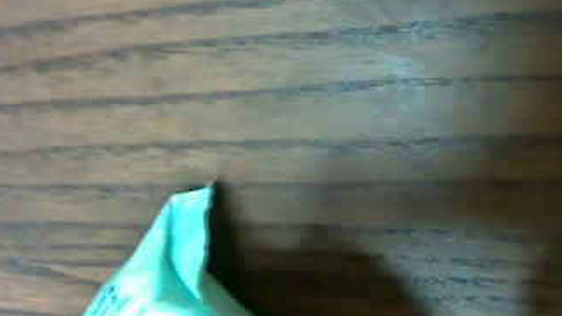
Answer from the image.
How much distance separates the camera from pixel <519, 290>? approximately 9.6 centimetres
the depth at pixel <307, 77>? approximately 10.0 centimetres
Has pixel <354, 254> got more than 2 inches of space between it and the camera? yes
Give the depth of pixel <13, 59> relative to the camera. approximately 12.0 centimetres
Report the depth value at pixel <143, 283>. approximately 10.4 centimetres
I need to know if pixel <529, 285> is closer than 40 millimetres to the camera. no
